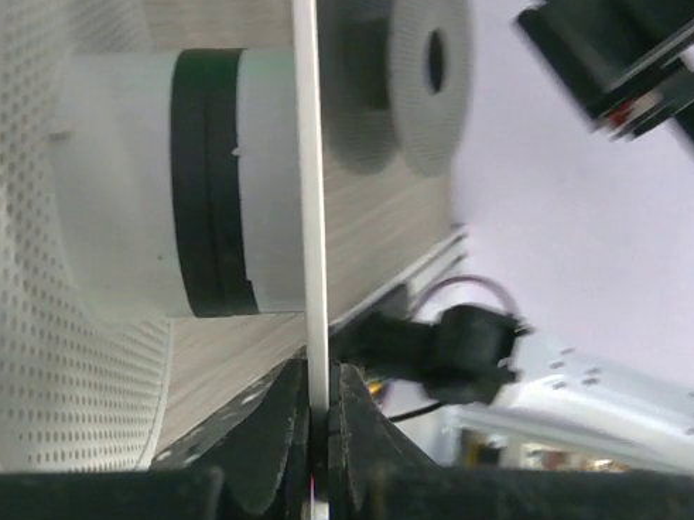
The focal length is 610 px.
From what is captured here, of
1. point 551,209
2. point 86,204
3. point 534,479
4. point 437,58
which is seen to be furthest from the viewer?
point 551,209

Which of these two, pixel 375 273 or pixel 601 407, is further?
pixel 375 273

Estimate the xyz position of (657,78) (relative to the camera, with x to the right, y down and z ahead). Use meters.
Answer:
(0.141, -0.082, 0.285)

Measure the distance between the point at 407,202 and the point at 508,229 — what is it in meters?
0.22

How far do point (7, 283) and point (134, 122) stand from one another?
49 millimetres

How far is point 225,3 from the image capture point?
396 mm

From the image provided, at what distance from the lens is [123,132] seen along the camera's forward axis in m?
0.14

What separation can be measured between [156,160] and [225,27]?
0.933 feet

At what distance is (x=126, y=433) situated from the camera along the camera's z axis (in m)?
0.18

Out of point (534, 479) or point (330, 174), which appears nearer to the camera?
point (534, 479)

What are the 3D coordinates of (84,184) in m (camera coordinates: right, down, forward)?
(-0.062, -0.018, 0.143)

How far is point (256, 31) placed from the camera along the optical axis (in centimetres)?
42.6

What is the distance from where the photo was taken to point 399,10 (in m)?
0.47

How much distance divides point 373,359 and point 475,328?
109mm

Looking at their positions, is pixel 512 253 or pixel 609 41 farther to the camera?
pixel 512 253

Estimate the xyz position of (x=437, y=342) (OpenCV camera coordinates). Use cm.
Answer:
(8.3, 7.6, 56.3)

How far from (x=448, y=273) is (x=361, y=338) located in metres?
0.28

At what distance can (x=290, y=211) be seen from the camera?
148 millimetres

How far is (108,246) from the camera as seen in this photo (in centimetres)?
14.9

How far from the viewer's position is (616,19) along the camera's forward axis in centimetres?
28.0

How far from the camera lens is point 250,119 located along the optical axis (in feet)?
0.48

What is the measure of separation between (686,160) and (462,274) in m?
0.32

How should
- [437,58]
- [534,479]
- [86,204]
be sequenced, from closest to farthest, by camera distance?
[534,479] < [86,204] < [437,58]
